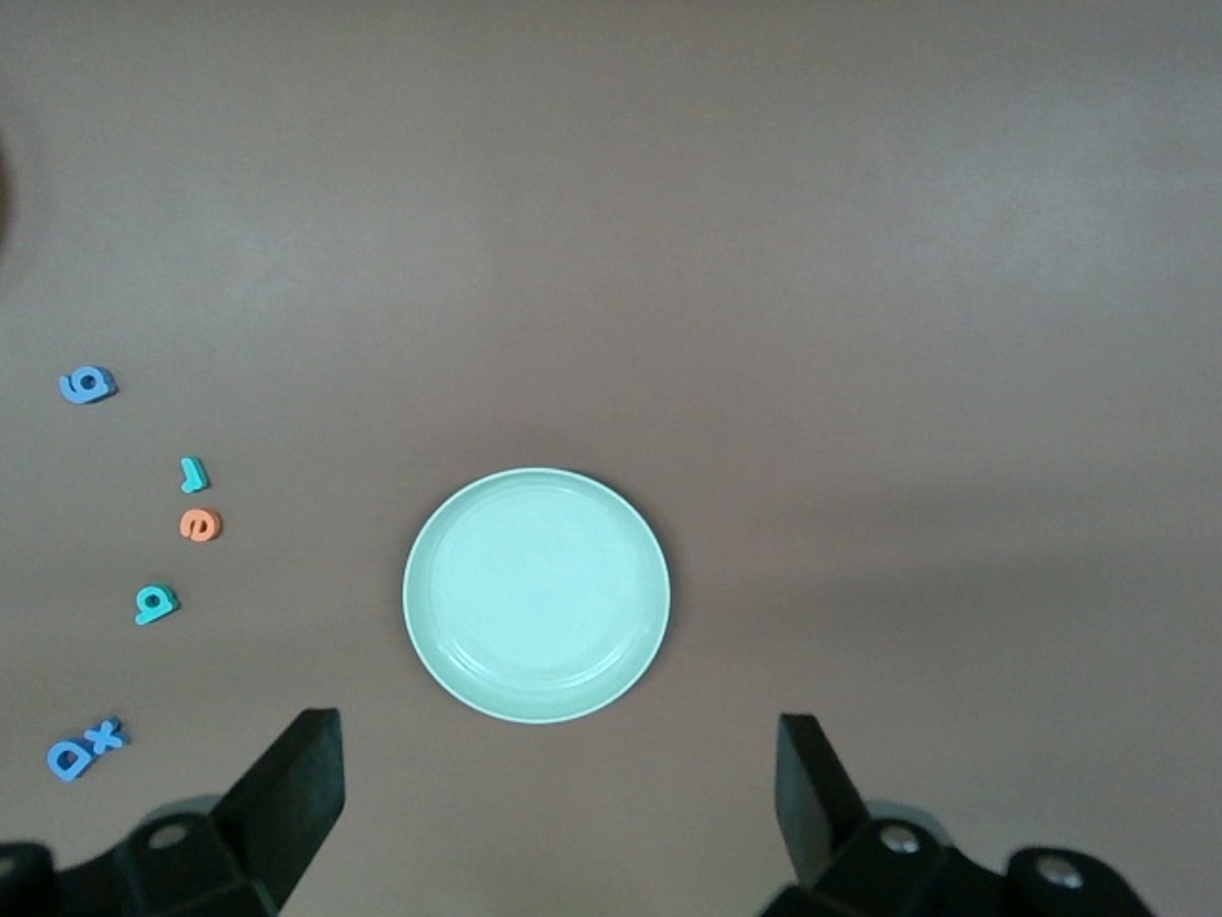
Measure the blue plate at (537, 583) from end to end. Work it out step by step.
Actual size ≈ 19.8 cm
Endpoints: (403, 596), (669, 596)
Size in pixels = 669 - 403 = 266 px
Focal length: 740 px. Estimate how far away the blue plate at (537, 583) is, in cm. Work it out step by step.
Depth = focal length × actual size / size in pixels = 740 × 19.8 / 266 = 55.1 cm
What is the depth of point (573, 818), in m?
0.606
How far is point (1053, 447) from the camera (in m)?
0.564
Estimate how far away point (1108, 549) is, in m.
0.577
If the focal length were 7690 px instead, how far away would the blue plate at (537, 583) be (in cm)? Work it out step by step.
Depth = focal length × actual size / size in pixels = 7690 × 19.8 / 266 = 572.4 cm
